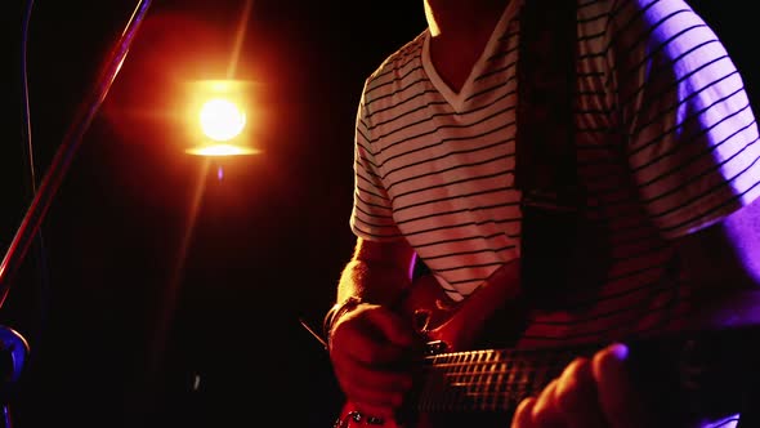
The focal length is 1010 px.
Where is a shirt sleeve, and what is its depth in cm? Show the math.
Location: (370, 186)
Edge pixels: (365, 85), (376, 240)
Size in pixels = √((376 − 365)² + (240 − 85)²) = 155 px
Actual size ≈ 22.2 cm
Depth = focal length × actual size ÷ size in pixels = 1010 × 22.2 ÷ 155 = 144.7 cm
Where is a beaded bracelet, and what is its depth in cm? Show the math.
Location: (338, 313)
Edge pixels: (322, 330), (354, 295)
Size in pixels = √((354 − 322)² + (330 − 295)²) = 47 px
Actual size ≈ 6.4 cm
Depth = focal length × actual size ÷ size in pixels = 1010 × 6.4 ÷ 47 = 137.5 cm
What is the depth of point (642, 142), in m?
1.065
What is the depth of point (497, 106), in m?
1.208
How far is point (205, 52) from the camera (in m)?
2.105
